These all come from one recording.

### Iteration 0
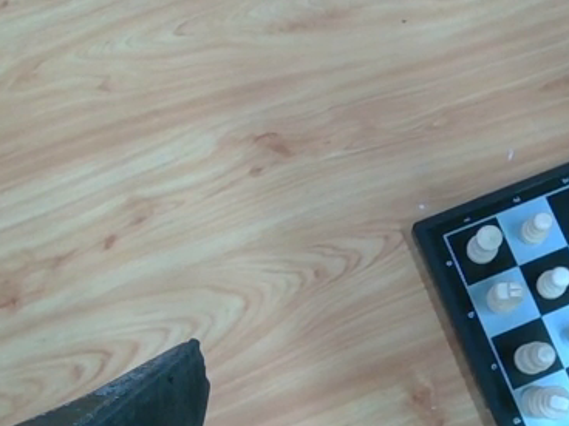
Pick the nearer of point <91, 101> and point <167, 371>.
Point <167, 371>


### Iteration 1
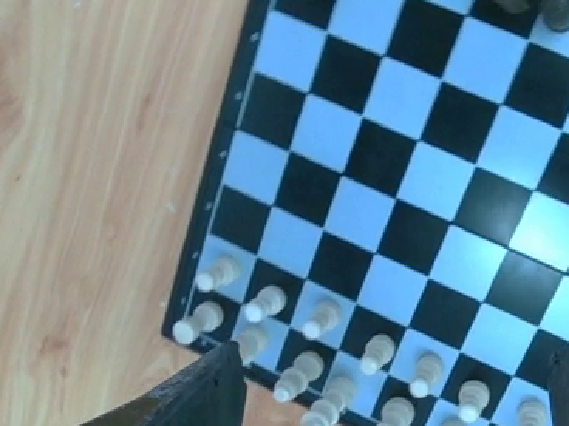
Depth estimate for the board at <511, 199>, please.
32.3 cm

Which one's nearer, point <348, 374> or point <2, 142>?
Point <348, 374>


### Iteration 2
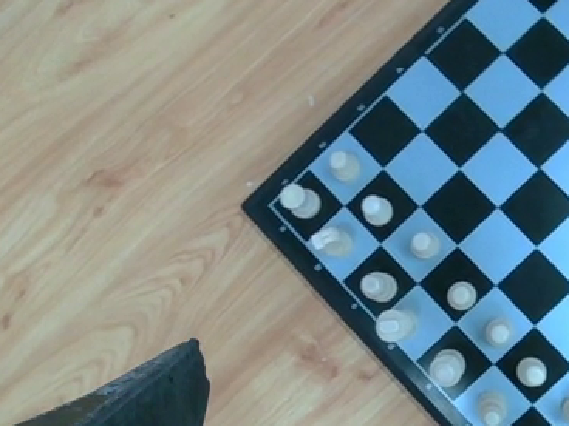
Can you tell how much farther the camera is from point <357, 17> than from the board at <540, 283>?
7.1 cm

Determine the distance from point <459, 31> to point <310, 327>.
19.8 cm

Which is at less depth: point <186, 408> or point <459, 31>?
Point <186, 408>


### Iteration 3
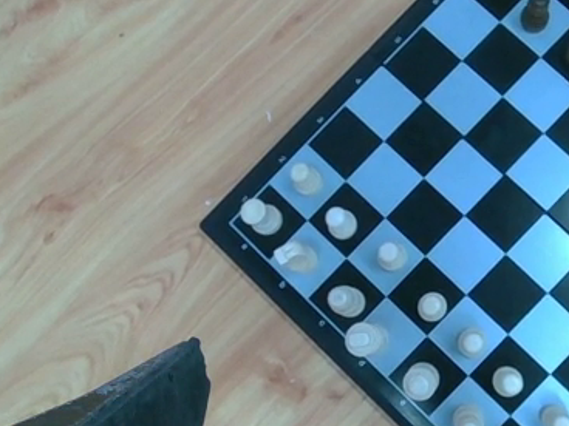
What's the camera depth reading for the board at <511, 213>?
36.0 cm

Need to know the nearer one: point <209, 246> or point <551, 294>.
Point <551, 294>

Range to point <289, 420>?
38.7 cm

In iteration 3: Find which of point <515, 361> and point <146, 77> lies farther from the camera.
Point <146, 77>

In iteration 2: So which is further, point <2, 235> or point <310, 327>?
Point <2, 235>

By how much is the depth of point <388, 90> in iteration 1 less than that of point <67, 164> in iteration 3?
11.1 cm

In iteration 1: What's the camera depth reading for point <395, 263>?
35.5 cm

